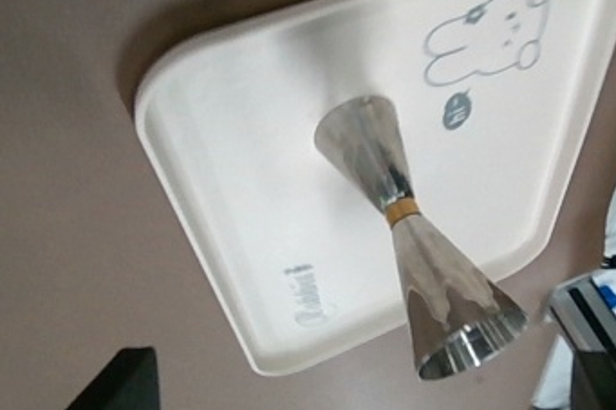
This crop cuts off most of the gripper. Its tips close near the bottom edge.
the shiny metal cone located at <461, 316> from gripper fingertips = 8.1 cm
